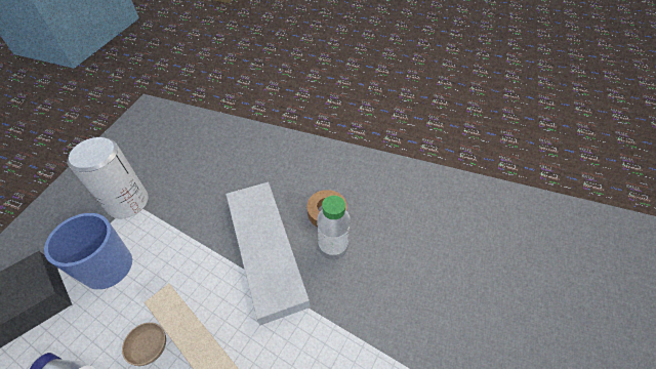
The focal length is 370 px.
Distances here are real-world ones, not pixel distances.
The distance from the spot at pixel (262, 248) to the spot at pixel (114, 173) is 9.2 in.
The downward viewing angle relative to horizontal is 51°.
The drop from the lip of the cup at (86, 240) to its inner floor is 3.1 in.
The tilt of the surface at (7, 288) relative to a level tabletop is 0°.
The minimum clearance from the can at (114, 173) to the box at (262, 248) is 5.2 in.
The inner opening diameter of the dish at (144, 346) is 1.9 in.
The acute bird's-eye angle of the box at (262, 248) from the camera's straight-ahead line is 20°.
